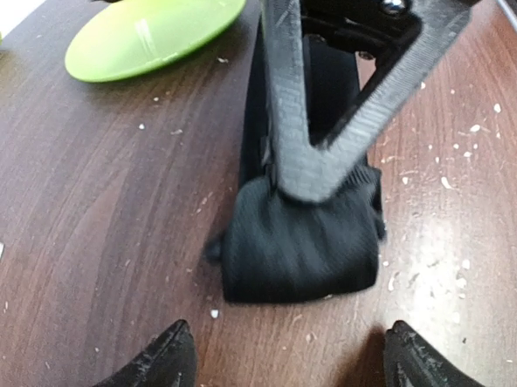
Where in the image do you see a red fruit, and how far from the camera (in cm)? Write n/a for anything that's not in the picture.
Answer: n/a
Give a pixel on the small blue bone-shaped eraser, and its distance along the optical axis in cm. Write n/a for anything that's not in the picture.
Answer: n/a
